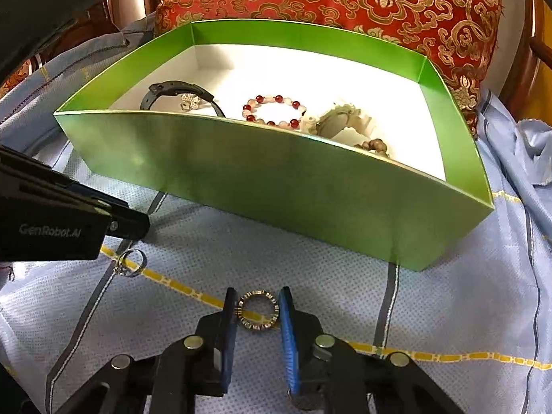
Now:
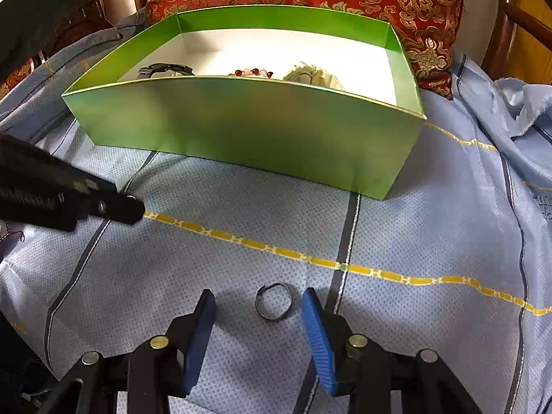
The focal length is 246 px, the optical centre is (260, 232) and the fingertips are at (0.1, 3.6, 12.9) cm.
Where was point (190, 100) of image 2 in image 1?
[208, 144]
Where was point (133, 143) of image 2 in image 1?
[137, 178]
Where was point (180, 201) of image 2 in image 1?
[197, 265]
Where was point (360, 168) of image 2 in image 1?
[400, 238]
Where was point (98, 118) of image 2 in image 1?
[96, 144]
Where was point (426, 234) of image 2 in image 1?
[459, 308]
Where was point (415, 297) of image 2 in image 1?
[442, 374]
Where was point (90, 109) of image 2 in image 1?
[87, 133]
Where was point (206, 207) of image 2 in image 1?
[228, 277]
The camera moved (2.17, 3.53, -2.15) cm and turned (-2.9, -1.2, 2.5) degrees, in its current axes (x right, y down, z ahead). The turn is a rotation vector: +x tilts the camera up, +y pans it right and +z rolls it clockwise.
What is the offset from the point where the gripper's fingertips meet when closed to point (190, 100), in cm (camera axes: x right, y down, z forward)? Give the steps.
Match in image 1: (208, 144)
Lens distortion: too large to triangulate
Depth by eye: about 12.5 cm
Right of the camera: about -4.1 cm
Down from the camera: about -7.7 cm
Offset = (right, down, depth) - fingertips = (-4.1, -7.7, 12.5) - (0.1, 3.6, 12.9) = (-4.2, -11.3, -0.4) cm
Between the fingers? no
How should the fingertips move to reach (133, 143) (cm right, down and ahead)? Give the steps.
Match in image 1: (137, 178)
Lens distortion: too large to triangulate
Depth by eye: about 18.0 cm
Right of the camera: about -10.8 cm
Down from the camera: about -7.7 cm
Offset = (right, down, depth) - fingertips = (-10.8, -7.7, 18.0) - (0.1, 3.6, 12.9) = (-10.9, -11.3, 5.1) cm
Between the fingers? no
